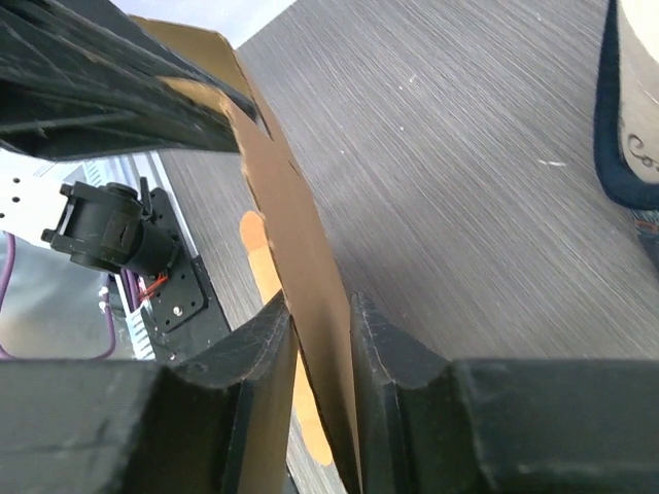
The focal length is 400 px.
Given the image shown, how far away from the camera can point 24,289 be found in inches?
23.99

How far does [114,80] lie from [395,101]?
39.8cm

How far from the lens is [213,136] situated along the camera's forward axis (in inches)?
5.43

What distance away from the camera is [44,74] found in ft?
0.343

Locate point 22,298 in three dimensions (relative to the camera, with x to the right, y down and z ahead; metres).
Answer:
(-0.467, 0.079, 0.603)

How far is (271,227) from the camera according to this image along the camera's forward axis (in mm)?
126

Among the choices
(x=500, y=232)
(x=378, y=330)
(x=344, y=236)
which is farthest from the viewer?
(x=344, y=236)

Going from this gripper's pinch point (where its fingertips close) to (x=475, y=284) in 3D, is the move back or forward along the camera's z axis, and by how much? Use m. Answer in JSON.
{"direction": "forward", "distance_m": 0.225}

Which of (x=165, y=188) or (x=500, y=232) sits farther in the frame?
(x=165, y=188)

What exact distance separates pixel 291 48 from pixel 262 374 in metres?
0.569

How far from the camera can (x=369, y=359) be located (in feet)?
0.271

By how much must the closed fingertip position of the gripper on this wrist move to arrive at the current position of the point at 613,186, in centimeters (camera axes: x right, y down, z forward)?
(16.5, -5.2, 8.0)

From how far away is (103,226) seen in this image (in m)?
0.394

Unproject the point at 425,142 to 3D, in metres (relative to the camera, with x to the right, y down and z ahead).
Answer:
(0.103, -0.113, 0.437)

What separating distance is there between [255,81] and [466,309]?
1.360 feet

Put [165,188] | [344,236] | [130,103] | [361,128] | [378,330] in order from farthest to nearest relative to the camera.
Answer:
[165,188] → [361,128] → [344,236] → [130,103] → [378,330]

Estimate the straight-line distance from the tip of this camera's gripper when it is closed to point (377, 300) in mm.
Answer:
262

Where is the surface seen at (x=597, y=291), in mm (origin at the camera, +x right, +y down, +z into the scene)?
(225, 38, 336)

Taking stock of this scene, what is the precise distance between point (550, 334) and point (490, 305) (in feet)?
0.174

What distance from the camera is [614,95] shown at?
0.859 ft

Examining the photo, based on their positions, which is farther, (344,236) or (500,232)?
(344,236)

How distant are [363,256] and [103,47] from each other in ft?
1.092

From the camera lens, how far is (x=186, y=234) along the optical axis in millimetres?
521

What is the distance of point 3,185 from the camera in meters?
0.358

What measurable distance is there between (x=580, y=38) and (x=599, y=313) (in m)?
0.281

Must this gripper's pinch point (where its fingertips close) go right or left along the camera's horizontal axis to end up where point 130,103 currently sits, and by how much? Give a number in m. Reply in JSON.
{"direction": "left", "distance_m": 0.058}

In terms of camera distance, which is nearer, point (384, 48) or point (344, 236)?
point (344, 236)
